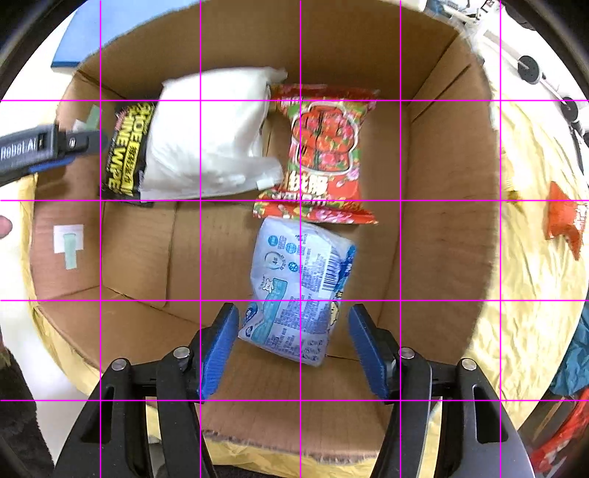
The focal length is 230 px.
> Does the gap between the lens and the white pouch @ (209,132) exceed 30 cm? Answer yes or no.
No
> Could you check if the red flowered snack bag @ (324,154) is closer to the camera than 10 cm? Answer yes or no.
No
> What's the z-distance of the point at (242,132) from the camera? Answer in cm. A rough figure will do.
15
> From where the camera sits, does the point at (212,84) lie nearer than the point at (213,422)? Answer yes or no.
No
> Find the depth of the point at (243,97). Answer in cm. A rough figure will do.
14
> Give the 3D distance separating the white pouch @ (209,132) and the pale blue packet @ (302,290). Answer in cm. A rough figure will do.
13
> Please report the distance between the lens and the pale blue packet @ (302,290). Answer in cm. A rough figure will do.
15
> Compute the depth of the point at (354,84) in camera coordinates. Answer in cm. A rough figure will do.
16
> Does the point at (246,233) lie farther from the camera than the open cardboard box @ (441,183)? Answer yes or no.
Yes
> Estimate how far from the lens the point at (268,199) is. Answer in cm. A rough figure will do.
16
